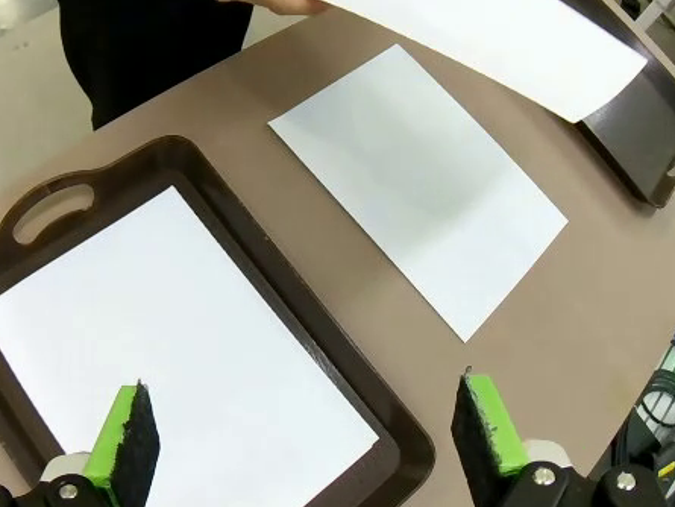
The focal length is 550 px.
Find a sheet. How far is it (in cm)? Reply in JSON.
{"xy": [431, 187], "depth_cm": 56.7}
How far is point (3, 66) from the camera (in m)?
1.515
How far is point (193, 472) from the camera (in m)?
0.410
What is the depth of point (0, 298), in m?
0.433
